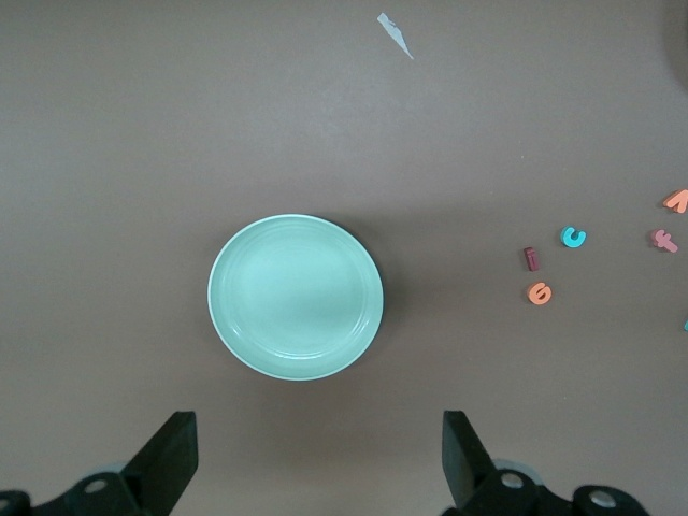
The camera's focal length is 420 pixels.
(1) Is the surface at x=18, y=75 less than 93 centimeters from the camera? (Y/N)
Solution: Y
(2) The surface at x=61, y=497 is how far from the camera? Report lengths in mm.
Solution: about 105 millimeters
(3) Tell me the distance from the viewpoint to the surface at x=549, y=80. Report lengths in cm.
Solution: about 43 centimeters
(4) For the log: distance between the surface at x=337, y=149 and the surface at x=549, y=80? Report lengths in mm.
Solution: about 235 millimeters
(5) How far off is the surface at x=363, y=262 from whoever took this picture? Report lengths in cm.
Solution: about 47 centimeters
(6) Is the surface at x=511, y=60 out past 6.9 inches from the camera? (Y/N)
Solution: Y
